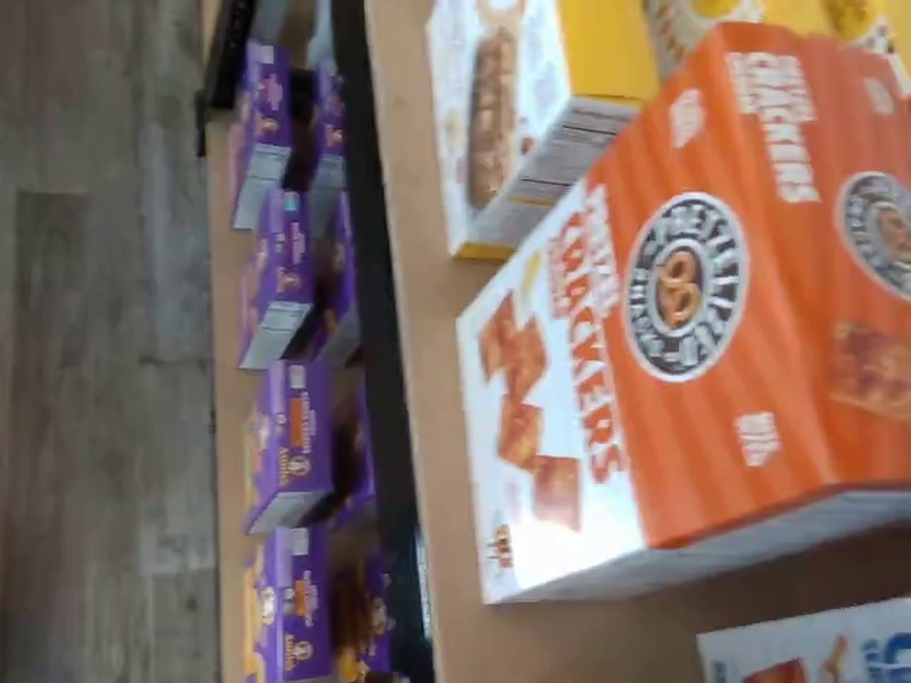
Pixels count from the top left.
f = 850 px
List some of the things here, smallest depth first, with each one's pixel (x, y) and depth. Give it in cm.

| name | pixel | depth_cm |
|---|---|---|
| orange cracker box | [864, 175] | 24.4 |
| orange cracker box | [649, 403] | 26.7 |
| yellow snack bar box | [527, 94] | 36.7 |
| purple snack box | [288, 638] | 77.6 |
| purple snack box | [288, 440] | 84.2 |
| purple snack box | [363, 625] | 89.3 |
| purple snack box | [278, 295] | 89.9 |
| purple snack box | [261, 140] | 95.6 |
| purple snack box | [342, 322] | 97.8 |
| purple snack box | [328, 179] | 105.2 |

